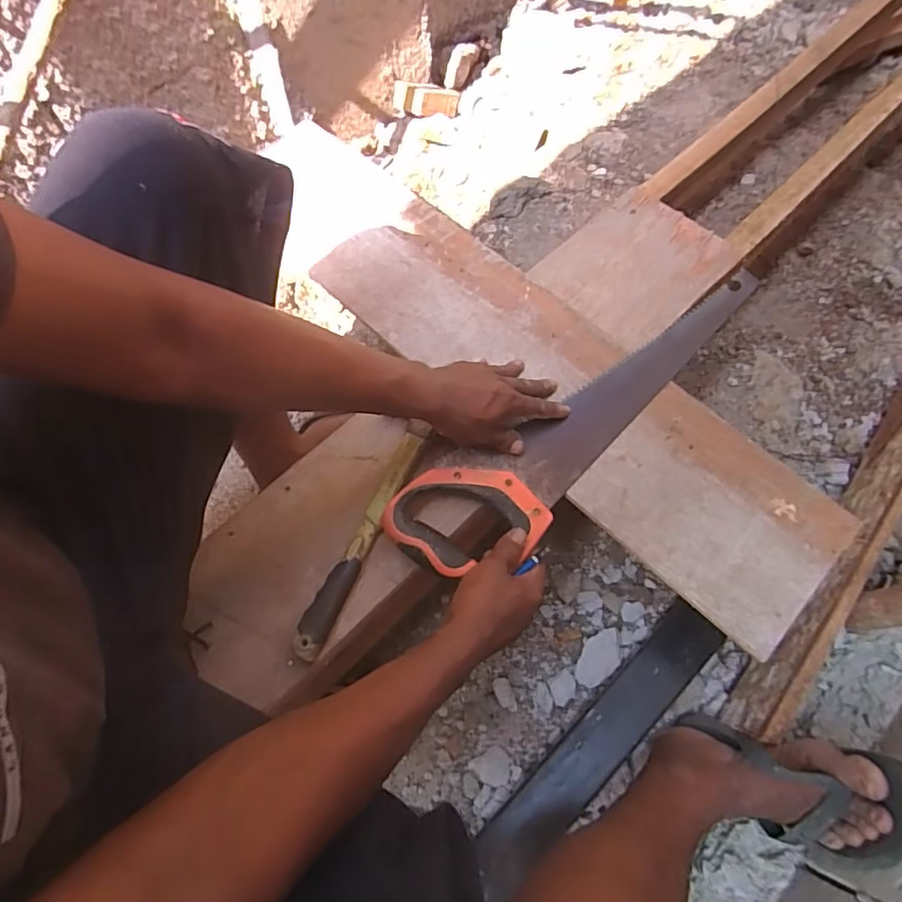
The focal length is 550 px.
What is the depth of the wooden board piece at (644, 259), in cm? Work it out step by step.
Endpoints: (580, 316), (693, 220)
True size ~ 18.7 cm
Apparent size = sqrt((693 - 580)**2 + (316 - 220)**2) = 148 px
Distance from the camera = focal length * true size / apparent size = 550 * 18.7 / 148 = 69.5 cm
